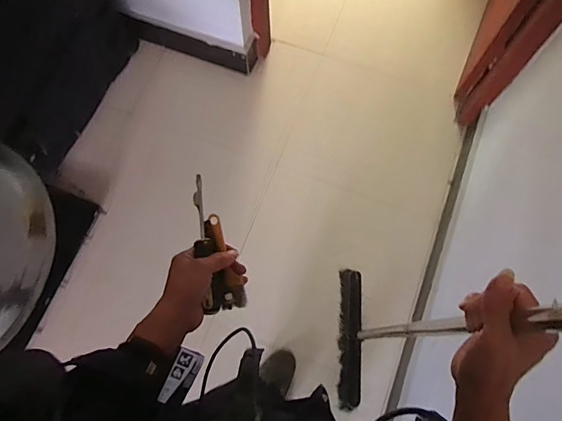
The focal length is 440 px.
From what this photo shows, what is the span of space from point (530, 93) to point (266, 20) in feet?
2.850

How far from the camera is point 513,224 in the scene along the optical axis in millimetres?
869

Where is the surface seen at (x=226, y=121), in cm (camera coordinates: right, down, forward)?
(-19.2, -31.5, 156.1)

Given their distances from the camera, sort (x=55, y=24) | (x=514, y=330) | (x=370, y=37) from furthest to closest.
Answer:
1. (x=370, y=37)
2. (x=55, y=24)
3. (x=514, y=330)

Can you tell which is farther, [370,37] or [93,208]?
[370,37]

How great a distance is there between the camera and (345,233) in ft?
4.790

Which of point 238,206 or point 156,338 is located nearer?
point 156,338

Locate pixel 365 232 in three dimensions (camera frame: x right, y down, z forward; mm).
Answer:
(280, 73, 1456)

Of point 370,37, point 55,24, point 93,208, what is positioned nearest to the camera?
point 55,24

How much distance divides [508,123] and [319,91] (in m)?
0.648

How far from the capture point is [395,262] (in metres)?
1.418

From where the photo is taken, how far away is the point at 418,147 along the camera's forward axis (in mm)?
1531

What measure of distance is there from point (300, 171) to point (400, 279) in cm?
48.7

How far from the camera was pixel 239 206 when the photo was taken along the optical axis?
1.486m

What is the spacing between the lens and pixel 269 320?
138.4cm

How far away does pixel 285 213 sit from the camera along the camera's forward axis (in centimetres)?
148.1

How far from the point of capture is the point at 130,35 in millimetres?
1586

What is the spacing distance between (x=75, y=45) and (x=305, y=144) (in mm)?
769

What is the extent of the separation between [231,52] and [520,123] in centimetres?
94.1

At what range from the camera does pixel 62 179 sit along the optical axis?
4.827 ft

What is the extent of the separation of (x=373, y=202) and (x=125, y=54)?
103.1 centimetres

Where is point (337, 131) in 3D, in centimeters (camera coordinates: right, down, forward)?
(19.7, -27.9, 155.0)

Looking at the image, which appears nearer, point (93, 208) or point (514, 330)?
point (514, 330)
